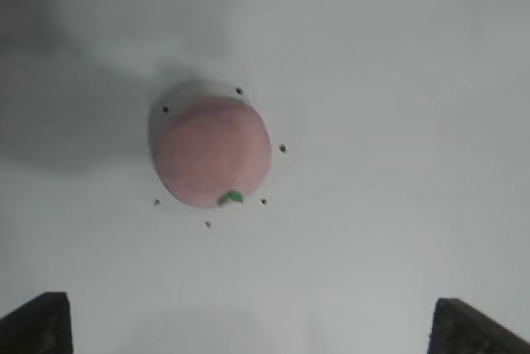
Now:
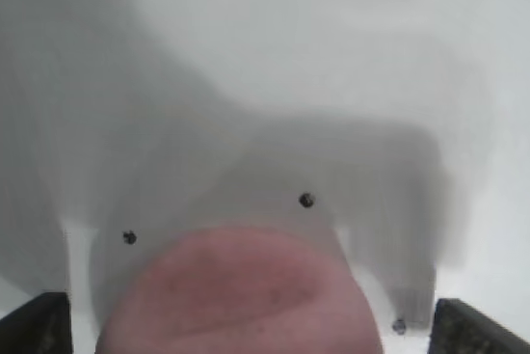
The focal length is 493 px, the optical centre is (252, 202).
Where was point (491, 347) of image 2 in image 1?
on the gripper
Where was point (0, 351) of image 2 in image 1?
on the gripper
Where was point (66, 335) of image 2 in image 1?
on the gripper
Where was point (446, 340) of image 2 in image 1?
on the gripper
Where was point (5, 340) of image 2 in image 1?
on the gripper
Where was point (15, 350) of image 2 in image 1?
on the gripper
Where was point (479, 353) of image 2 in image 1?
on the gripper
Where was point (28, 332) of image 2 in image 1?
on the gripper
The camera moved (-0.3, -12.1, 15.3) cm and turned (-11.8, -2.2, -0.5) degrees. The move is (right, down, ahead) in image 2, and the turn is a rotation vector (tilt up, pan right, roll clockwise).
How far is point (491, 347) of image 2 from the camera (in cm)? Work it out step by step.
Same point in image 1: it moves with the camera, so can't triangulate
Depth ≈ 9.6 cm
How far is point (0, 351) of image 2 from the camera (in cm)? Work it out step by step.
Same point in image 1: it moves with the camera, so can't triangulate
Depth ≈ 8.9 cm
